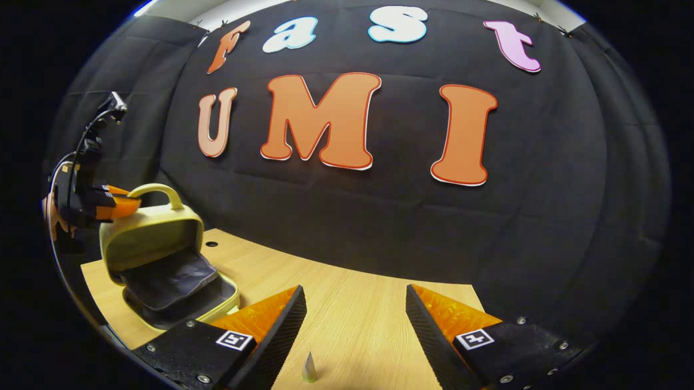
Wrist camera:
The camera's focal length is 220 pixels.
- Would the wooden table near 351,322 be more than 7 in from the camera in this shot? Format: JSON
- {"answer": true}
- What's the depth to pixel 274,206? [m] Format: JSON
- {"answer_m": 0.685}
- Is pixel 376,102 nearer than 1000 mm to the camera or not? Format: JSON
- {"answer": true}
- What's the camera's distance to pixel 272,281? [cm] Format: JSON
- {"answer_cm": 56.2}
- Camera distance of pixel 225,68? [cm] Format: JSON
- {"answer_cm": 64.2}
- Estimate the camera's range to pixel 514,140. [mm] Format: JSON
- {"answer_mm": 417}
